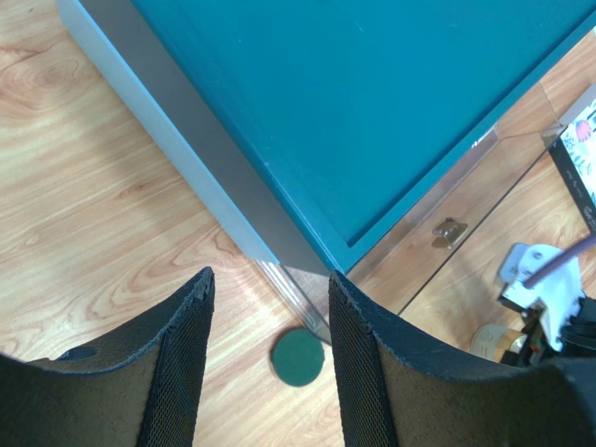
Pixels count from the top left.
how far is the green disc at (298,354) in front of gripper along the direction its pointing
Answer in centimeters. approximately 6.8 cm
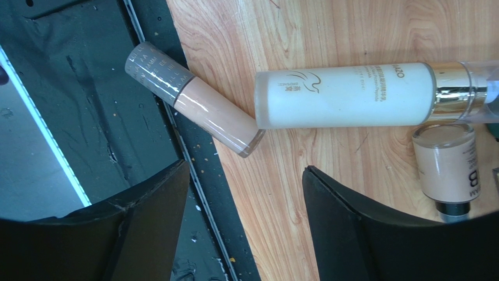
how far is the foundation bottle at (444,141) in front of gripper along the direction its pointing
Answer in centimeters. approximately 3.0 cm
